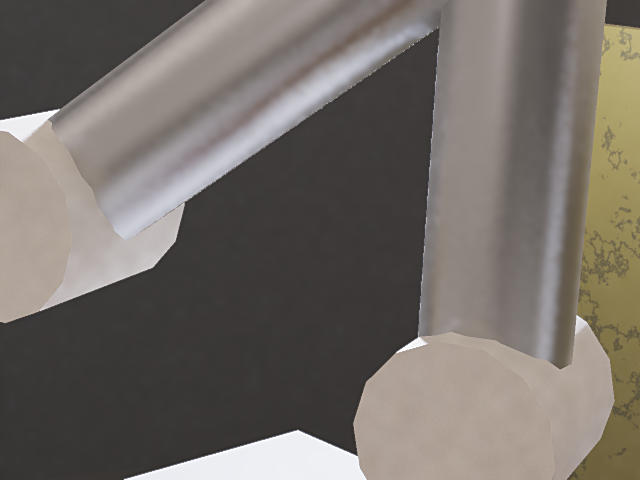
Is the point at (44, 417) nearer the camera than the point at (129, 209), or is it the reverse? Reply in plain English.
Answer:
I'd say the point at (129, 209).
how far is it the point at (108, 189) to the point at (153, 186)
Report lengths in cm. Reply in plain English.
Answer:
Roughly 2.3 cm in a straight line.
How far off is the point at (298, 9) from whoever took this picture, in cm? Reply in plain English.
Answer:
Maybe 69.3 cm.
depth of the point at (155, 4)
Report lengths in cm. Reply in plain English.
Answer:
Close to 316.5 cm.
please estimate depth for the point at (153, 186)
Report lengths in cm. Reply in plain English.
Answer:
About 74.4 cm.
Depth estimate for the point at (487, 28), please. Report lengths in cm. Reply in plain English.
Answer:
Around 66.8 cm.
